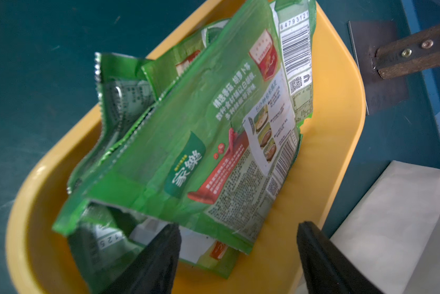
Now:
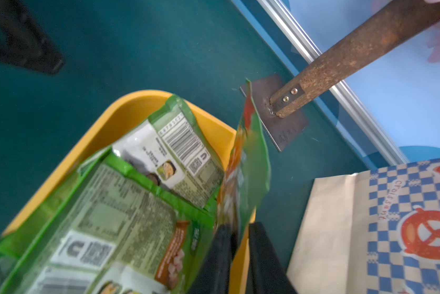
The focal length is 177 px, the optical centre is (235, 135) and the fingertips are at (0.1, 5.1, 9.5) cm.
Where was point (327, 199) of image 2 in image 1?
[406, 185]
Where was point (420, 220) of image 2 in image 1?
out of view
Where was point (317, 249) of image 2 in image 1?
[380, 226]
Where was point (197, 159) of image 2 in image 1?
[299, 78]
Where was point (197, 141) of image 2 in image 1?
[308, 56]
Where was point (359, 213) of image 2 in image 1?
out of view
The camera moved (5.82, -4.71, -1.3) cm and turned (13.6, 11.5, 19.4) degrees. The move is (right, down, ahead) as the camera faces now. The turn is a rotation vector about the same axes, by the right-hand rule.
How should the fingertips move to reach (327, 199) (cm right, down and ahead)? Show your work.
In image 1: (406, 185)
Lens distortion: small
With the camera's turn undone = (406, 185) rotated by (-13.6, -11.5, -19.4) degrees = (367, 171)
Disparity in x = 367 − 327 = 40 px
Pixels from centre = 367 − 235 = 132 px
Depth = (focal length × move right − pixels from centre × move ahead) ÷ disparity = (177 × 5.82 − 132 × (-1.3)) ÷ 40 = (1030.14 − (-171.6)) ÷ 40 = 1201.74 ÷ 40 = 30.0 cm
Right of the camera ≈ 15.6 cm
Down from the camera ≈ 10.2 cm
Offset = (right, down, depth) − fingertips = (15.6, 10.2, 30.0) − (0.1, 5.1, 9.5) = (15.5, 5.1, 20.5) cm
Between the fingers? no
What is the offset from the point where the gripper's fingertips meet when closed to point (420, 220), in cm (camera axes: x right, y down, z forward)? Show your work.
In image 1: out of view, so can't triangulate
Depth ≈ 18.5 cm
Right of the camera ≈ 19.4 cm
Down from the camera ≈ 8.4 cm
Offset = (right, down, depth) − fingertips = (19.4, 8.4, 18.5) − (0.1, 5.1, 9.5) = (19.3, 3.3, 9.0) cm
Between the fingers? no
